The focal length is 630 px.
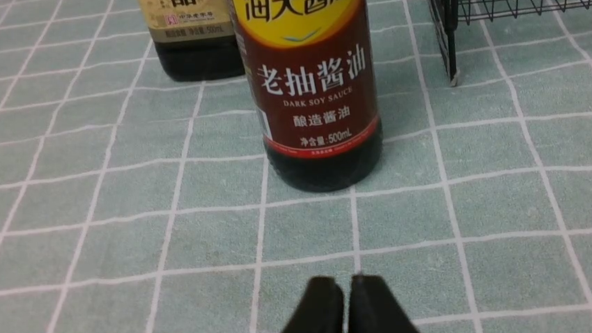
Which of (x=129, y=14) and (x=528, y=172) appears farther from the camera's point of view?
(x=129, y=14)

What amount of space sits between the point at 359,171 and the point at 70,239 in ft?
0.506

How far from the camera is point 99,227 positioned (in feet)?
1.112

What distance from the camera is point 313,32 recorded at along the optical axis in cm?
26.7

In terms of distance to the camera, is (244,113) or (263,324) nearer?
(263,324)

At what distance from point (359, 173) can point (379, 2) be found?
19.5 centimetres

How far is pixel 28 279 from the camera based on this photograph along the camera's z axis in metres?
0.320

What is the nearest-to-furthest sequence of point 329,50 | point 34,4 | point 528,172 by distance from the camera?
1. point 329,50
2. point 528,172
3. point 34,4

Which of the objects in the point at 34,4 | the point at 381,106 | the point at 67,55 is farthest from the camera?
the point at 34,4

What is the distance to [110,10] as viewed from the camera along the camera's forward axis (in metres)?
0.530

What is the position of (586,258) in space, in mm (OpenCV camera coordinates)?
(127, 41, 271)

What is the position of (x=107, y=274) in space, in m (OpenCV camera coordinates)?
(-0.091, 0.053, 0.313)

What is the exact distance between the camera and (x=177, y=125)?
0.396 m

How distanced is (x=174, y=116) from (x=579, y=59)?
9.97 inches

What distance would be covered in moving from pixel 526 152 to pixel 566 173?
0.024m

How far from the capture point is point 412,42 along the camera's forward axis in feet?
1.386

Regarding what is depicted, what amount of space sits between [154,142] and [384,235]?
0.161m

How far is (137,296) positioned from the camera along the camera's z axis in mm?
300

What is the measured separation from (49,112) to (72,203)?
0.332 feet

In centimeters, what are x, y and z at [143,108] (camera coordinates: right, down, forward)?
(-9.9, -3.8, 41.7)

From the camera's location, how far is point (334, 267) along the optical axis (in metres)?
0.292

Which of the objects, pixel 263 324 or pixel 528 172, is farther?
pixel 528 172

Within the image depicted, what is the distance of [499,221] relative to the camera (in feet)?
0.968
